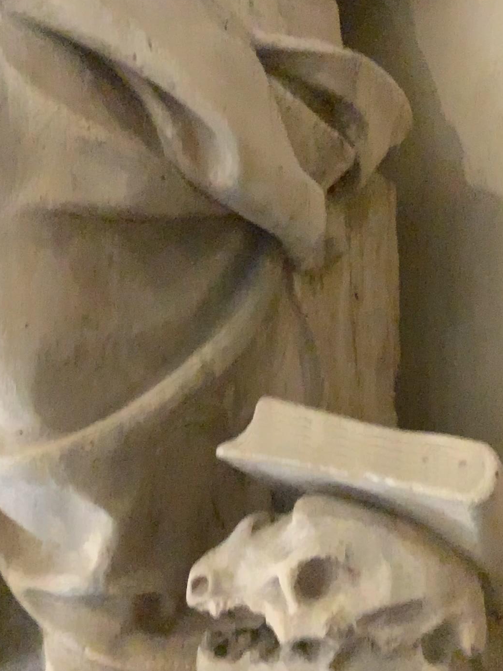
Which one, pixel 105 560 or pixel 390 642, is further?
pixel 105 560

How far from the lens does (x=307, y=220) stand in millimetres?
1285

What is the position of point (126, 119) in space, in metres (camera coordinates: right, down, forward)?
(-0.18, -0.32, 1.15)

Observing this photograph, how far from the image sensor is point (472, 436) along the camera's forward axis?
1.75 meters

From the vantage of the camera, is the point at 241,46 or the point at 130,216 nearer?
the point at 130,216

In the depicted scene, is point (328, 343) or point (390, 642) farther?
point (328, 343)

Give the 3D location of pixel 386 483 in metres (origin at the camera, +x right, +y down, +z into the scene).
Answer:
(0.17, 0.19, 0.97)

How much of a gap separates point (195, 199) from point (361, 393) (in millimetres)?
547

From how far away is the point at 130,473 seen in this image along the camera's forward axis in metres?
1.14

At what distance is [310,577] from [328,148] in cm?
76

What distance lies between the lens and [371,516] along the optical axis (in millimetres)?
1019

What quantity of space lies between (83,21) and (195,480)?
72cm

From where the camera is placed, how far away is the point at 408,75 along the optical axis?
2.01 metres

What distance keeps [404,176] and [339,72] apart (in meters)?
0.69

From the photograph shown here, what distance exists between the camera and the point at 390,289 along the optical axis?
1.66m

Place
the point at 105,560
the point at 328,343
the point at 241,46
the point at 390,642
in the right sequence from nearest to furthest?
the point at 390,642, the point at 105,560, the point at 241,46, the point at 328,343

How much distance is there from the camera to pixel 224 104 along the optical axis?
1153mm

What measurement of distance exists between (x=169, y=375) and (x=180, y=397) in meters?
0.04

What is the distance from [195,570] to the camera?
1.12m

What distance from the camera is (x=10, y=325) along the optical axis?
1.07 meters

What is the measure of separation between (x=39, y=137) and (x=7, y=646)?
35.6 inches

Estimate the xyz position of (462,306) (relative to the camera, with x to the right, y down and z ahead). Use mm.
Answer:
(494, -67, 1798)

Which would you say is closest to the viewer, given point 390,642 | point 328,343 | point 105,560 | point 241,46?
point 390,642
